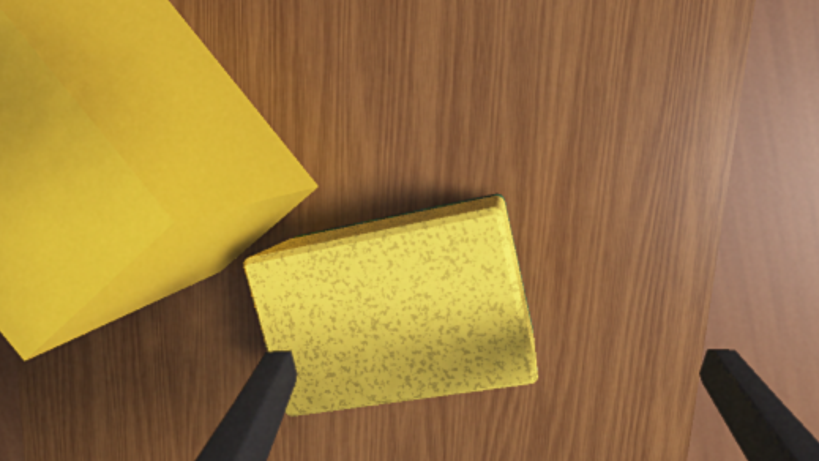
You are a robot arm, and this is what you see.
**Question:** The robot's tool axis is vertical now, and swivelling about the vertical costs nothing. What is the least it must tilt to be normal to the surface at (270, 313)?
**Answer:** approximately 0 deg

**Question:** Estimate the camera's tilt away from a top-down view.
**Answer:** approximately 18 deg

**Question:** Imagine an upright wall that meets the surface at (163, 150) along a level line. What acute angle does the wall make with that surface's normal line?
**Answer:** approximately 90 deg

